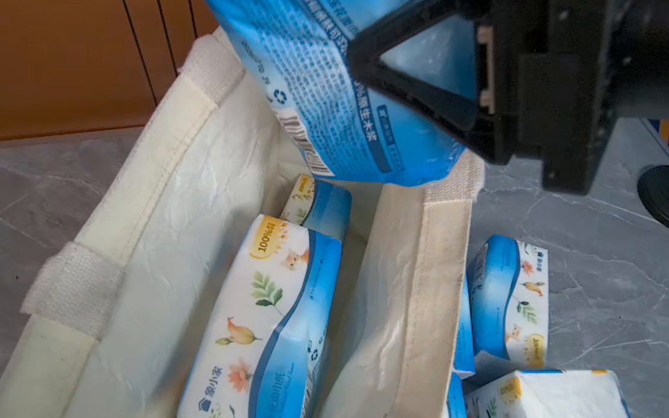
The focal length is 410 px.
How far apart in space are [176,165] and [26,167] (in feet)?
1.371

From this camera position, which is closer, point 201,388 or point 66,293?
point 66,293

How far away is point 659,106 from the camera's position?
0.132 meters

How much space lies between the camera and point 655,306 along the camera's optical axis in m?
0.541

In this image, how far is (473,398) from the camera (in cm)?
40.9

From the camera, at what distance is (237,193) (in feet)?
1.041

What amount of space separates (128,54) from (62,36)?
7.2cm

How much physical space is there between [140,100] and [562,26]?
1.947 feet

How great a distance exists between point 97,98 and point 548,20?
60.5cm

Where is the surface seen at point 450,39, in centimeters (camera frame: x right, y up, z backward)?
(4.3, 5.9, -15.9)

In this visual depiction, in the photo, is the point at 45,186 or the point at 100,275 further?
the point at 45,186

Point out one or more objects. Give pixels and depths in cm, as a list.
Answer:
- canvas bag [134, 277]: 22.2 cm

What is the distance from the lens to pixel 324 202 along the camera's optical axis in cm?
46.0

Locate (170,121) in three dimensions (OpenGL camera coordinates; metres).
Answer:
(-0.105, 0.051, -0.263)

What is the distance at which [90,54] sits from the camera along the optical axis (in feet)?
1.723

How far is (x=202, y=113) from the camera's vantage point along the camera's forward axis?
0.916ft

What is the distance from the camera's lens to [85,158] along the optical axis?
554 millimetres

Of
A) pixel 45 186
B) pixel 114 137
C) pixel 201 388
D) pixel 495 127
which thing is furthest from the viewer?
pixel 114 137
